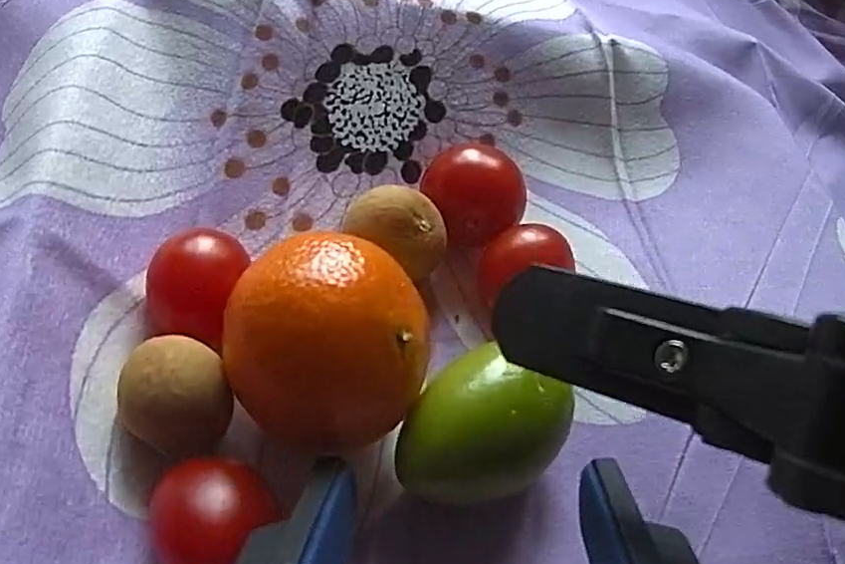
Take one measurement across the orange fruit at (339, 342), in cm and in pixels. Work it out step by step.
True span ≈ 4.0 cm
Edges: (224, 332), (428, 351)
Span in pixels = sqrt((428 - 224)^2 + (351 - 332)^2) = 205 px
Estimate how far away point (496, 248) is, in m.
0.158
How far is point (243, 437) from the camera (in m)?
0.127
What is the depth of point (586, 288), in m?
0.100
